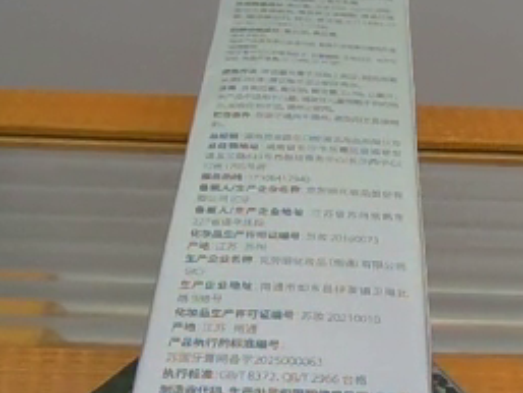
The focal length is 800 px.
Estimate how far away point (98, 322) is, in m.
0.17
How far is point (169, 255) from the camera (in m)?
0.13
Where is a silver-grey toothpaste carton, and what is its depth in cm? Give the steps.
Position in the image: (298, 218)
Endpoints: (163, 252), (423, 261)
Span in the image = √((423 − 163)² + (261 − 252)²) = 260 px
True span ≈ 4.2 cm
Depth = focal length × true span / span in the image = 800 × 4.2 / 260 = 12.9 cm
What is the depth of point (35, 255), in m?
0.18
